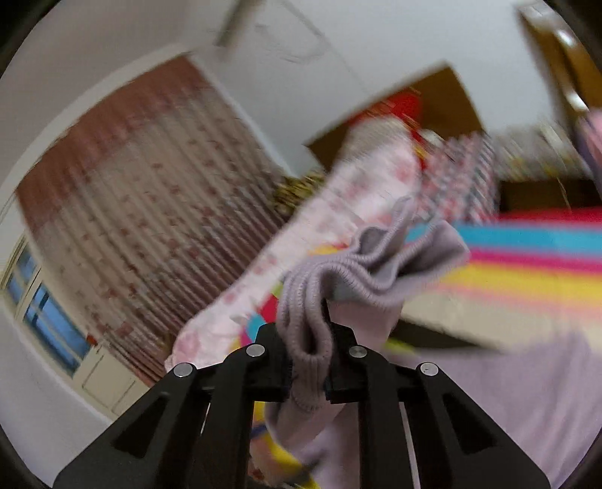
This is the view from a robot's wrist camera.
Between the spot at (x=254, y=202) and the spot at (x=115, y=271), the greater distance from the camera belongs to the spot at (x=254, y=202).
Of the spot at (x=161, y=184) and the spot at (x=283, y=209), the one with the larger depth is the spot at (x=283, y=209).
The estimated distance from the spot at (x=283, y=209) to the spot at (x=115, y=271) is 1.73 metres.
The spot at (x=268, y=247) and the spot at (x=317, y=104) sit about 1.30 metres from each other.
Between the spot at (x=254, y=202) and the spot at (x=195, y=212), the distance is 0.61 metres.
The photo places the spot at (x=317, y=104) at a depth of 1.70 metres.
The distance from the camera to the spot at (x=195, y=212) is 1.98 metres.
Relative to the camera, the spot at (x=268, y=247) sits at a depth of 1.36 metres.
